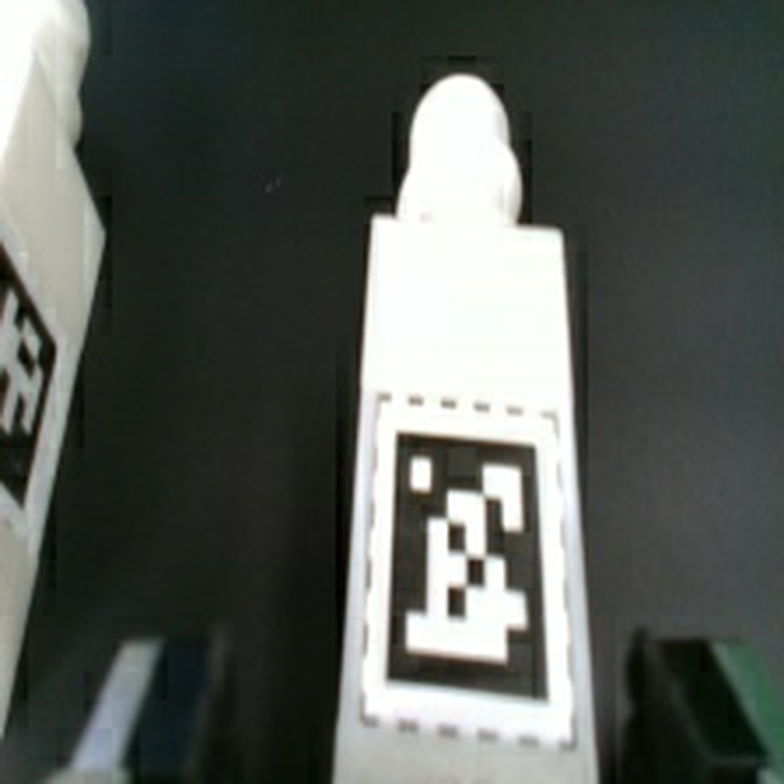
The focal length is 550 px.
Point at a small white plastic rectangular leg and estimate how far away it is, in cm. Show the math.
Pixel: (463, 386)
Endpoints: (358, 430), (572, 430)
Size in the image = 572 - 358 = 214 px
True size ~ 3.0 cm
Distance = focal length * true size / size in the image = 550 * 3.0 / 214 = 7.7 cm
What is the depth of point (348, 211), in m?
0.131
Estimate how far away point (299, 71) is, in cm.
14.7
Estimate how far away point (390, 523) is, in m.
0.073
